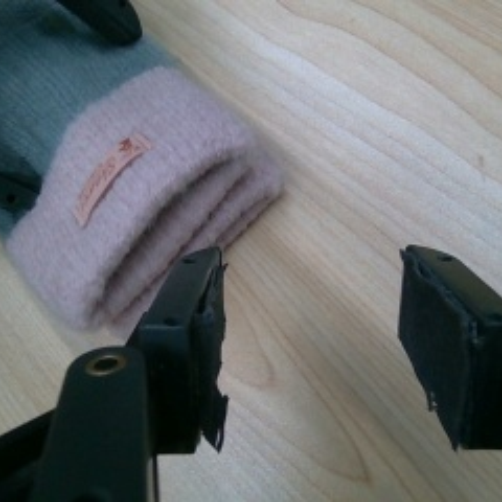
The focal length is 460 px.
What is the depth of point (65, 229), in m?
0.139
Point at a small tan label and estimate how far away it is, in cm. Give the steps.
Pixel: (137, 143)
Opposite edges: (74, 214), (141, 136)
Apparent size = sqrt((141 - 74)^2 + (214 - 136)^2) = 103 px
Real size ≈ 3.1 cm
Depth = focal length * real size / apparent size = 460 * 3.1 / 103 = 13.8 cm
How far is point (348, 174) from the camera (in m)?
0.162
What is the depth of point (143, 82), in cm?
14.6
